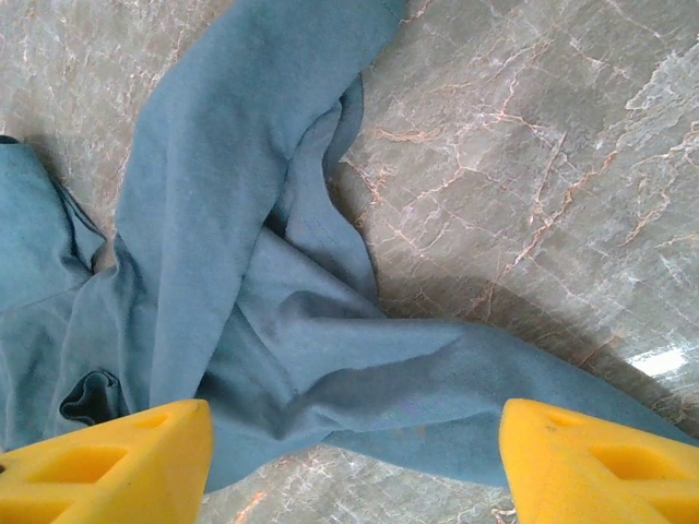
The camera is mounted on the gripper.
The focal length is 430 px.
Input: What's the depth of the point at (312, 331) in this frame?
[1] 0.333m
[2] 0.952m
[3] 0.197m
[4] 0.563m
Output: 3
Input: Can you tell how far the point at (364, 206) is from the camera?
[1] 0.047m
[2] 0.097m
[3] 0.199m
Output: 3
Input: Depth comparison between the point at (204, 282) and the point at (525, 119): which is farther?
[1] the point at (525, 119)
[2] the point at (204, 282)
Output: 2
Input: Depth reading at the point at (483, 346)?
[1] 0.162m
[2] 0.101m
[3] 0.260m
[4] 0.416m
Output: 1
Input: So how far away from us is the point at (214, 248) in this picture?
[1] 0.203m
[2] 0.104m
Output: 1
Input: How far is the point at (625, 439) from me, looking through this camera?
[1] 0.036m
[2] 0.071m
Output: 2
